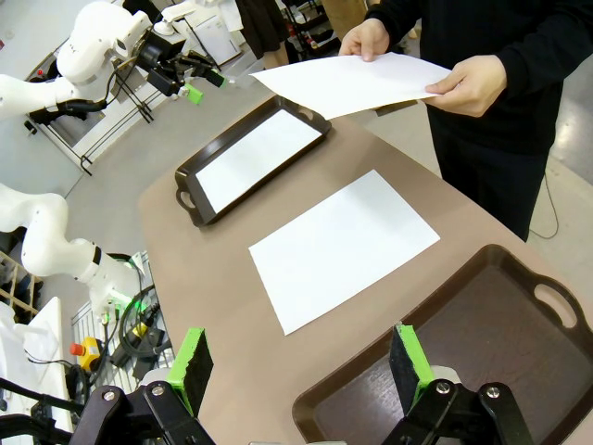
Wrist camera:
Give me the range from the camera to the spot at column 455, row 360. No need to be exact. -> 40 centimeters
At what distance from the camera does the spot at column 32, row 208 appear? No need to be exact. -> 69 centimeters
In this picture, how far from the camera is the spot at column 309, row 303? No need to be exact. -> 54 centimeters
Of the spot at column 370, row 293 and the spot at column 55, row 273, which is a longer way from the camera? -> the spot at column 55, row 273
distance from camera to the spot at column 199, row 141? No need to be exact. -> 296 centimeters
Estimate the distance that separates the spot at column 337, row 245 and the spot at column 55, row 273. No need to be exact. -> 73 centimeters
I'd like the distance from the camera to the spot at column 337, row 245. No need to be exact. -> 58 centimeters
